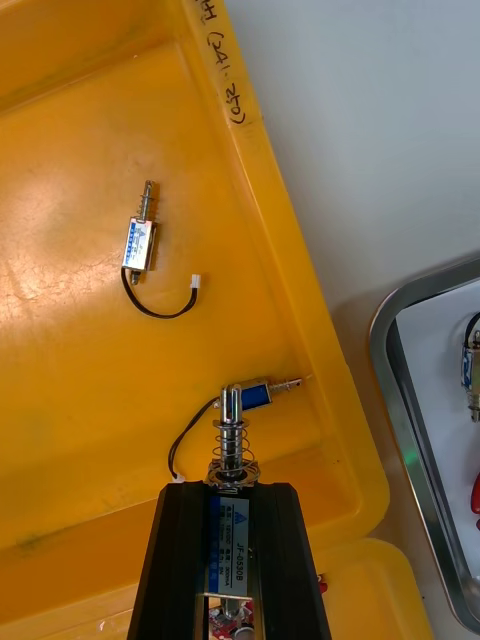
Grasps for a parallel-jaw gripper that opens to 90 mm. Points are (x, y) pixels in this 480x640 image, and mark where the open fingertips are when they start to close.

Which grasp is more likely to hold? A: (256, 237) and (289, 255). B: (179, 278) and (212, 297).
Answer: B

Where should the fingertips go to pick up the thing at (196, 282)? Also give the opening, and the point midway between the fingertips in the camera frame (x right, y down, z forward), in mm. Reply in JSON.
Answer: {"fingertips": [[161, 274], [221, 314]], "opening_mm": 46, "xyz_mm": [-24, -10, 247]}

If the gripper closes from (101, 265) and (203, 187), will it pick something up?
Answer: No

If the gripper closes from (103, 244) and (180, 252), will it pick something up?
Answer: Yes

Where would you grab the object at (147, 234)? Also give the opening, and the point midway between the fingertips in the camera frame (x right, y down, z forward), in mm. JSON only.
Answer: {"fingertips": [[116, 219], [174, 232]], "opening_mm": 36, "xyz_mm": [-51, -51, 239]}

